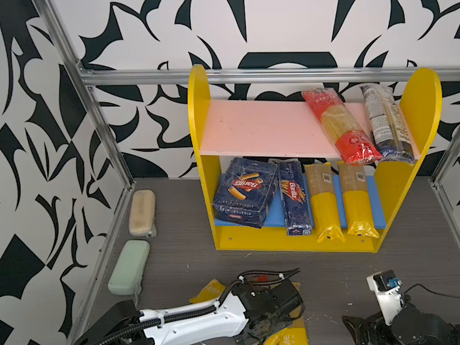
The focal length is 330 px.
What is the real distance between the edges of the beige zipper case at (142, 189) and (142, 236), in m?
0.178
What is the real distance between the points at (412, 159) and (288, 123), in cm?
29.4
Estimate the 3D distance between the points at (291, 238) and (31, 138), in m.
0.680
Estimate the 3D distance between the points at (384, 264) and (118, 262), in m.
0.802
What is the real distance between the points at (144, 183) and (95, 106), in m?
0.328
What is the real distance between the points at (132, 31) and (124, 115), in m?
0.278
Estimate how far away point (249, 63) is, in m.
0.946
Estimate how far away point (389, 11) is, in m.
0.837
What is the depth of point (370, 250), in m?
1.035
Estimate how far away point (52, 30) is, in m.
0.838
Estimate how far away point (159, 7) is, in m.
0.823
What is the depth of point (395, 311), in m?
0.515
